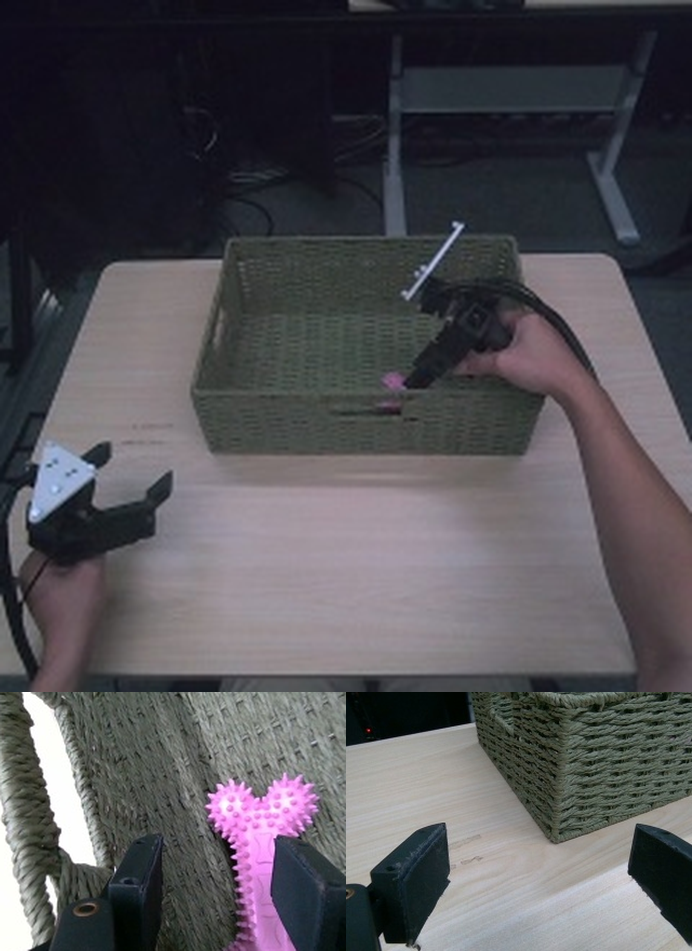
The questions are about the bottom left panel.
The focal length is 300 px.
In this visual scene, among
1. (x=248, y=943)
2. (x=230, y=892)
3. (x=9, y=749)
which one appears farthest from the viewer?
(x=230, y=892)

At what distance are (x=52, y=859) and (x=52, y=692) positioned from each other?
91 mm

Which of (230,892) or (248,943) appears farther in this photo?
(230,892)

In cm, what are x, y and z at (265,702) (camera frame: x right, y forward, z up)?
(6.0, 19.4, 7.6)

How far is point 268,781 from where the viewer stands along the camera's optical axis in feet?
0.61

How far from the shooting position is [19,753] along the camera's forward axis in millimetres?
96

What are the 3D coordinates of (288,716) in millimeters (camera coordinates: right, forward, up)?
(72, 188, 66)

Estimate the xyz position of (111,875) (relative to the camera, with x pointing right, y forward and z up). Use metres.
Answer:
(-0.021, 0.103, -0.018)

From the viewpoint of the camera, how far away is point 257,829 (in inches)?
5.94

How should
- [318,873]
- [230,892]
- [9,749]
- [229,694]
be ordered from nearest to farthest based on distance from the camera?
[318,873] → [9,749] → [230,892] → [229,694]

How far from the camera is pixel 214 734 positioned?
200 mm

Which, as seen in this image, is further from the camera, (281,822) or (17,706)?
(281,822)

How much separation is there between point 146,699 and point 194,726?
42 mm

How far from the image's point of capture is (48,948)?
0.06 meters

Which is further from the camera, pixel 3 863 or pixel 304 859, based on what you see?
pixel 3 863

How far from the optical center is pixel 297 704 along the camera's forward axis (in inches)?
7.40

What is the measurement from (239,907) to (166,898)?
50 millimetres

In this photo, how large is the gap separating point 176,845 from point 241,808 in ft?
0.18

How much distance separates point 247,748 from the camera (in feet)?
0.63

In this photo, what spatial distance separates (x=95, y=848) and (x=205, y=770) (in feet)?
0.32

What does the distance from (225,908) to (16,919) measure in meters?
0.15

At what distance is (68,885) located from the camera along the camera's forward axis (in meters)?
0.08

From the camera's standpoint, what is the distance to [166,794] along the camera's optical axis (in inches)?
7.92
